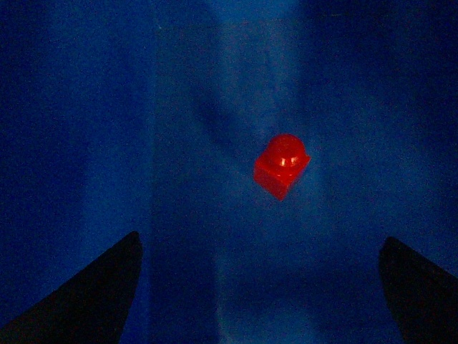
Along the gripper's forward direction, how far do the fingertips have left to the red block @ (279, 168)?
11.5 cm
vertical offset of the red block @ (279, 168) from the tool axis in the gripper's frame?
down by 3.2 cm
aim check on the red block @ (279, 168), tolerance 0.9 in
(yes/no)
no
